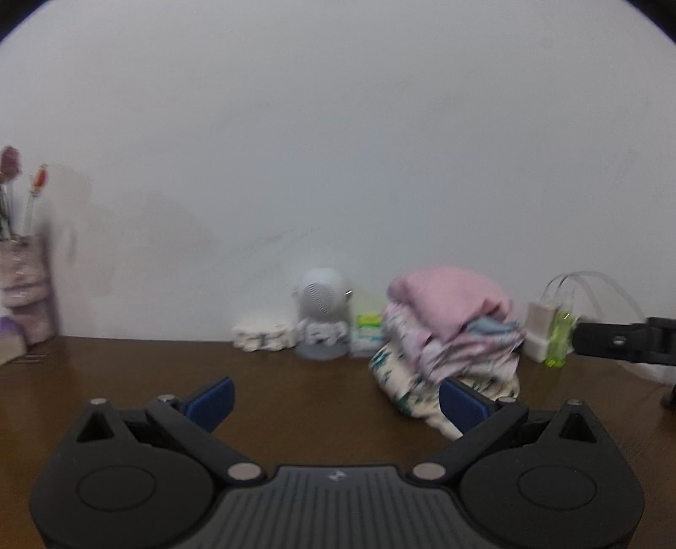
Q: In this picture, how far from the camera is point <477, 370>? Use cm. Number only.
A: 28.7
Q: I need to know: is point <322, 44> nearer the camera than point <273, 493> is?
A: no
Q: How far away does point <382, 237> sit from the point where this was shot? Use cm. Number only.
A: 50.5
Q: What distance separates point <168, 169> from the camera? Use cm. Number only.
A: 47.3
